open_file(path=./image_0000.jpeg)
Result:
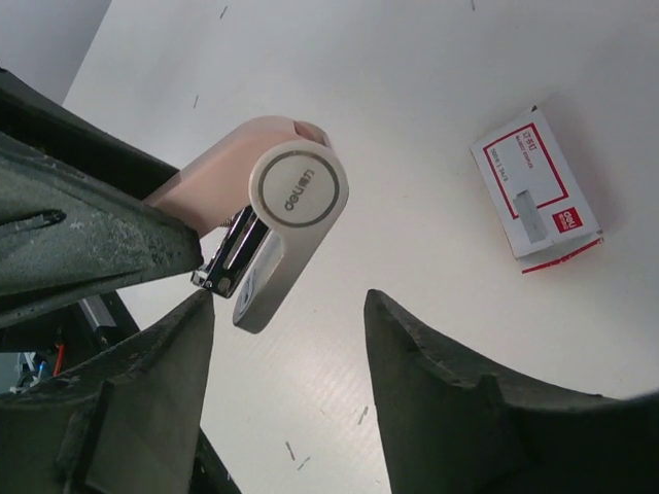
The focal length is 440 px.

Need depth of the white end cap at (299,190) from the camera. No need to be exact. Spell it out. eleven centimetres
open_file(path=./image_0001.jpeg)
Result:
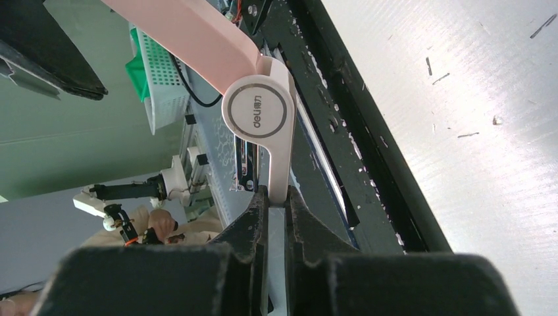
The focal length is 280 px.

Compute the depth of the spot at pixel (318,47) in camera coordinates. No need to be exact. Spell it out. twenty-nine centimetres
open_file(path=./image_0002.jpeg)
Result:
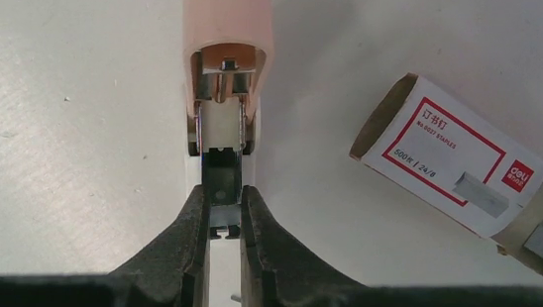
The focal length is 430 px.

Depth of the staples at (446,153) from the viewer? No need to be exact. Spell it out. seventeen centimetres
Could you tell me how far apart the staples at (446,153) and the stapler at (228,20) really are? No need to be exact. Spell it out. ten centimetres
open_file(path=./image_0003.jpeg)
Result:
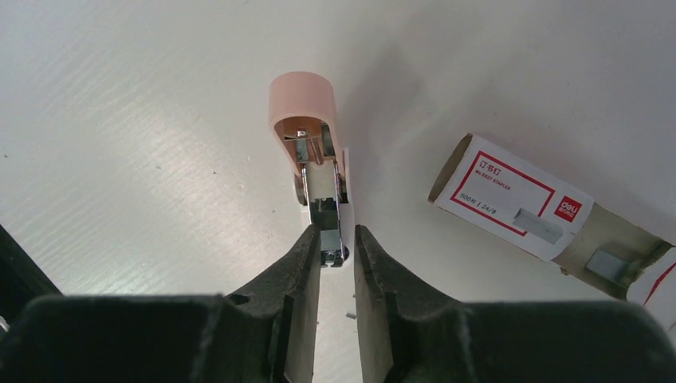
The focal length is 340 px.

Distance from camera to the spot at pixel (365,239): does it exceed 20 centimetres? no
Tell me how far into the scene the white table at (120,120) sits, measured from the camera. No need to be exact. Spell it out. eighteen centimetres
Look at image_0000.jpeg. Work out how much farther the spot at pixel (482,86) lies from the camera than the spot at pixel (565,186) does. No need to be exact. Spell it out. five centimetres
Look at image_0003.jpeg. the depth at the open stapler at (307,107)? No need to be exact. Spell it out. eleven centimetres
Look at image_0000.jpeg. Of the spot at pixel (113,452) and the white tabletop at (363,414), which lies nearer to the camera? the spot at pixel (113,452)
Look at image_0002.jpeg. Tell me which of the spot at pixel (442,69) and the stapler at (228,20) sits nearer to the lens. the stapler at (228,20)
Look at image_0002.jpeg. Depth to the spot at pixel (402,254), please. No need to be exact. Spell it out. nineteen centimetres
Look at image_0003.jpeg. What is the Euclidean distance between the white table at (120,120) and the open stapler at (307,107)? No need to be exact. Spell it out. thirteen centimetres
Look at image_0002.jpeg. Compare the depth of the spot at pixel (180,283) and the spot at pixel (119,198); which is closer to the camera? the spot at pixel (180,283)
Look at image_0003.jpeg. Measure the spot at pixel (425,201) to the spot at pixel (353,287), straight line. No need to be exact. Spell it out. six centimetres
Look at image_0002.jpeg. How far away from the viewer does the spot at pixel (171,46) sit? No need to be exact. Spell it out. sixteen centimetres
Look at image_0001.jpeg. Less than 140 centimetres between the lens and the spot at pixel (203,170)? yes
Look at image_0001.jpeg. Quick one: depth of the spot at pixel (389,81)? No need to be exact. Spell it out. twenty-two centimetres
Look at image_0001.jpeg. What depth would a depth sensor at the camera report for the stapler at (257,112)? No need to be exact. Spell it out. ten centimetres
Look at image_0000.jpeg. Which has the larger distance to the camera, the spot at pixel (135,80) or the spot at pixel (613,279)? the spot at pixel (135,80)
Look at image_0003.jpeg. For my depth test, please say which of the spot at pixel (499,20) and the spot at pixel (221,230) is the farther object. the spot at pixel (221,230)
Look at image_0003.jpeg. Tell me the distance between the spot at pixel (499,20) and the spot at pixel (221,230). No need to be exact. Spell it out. eighteen centimetres
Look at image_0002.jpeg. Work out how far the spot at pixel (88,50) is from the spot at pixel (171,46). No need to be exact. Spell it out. three centimetres
